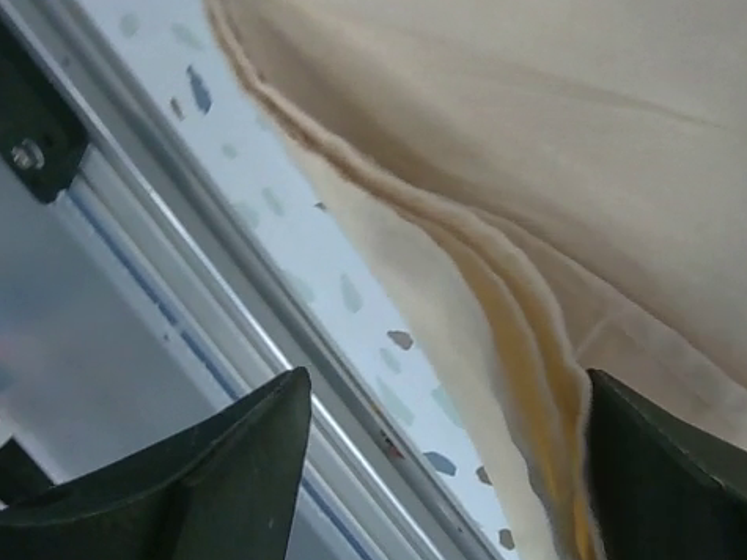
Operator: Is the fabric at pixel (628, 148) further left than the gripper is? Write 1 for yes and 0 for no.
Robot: 0
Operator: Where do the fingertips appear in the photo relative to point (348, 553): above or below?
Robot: above
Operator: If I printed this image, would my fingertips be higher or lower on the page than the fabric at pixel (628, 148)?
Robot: lower
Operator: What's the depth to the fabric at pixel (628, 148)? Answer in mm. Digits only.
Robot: 137
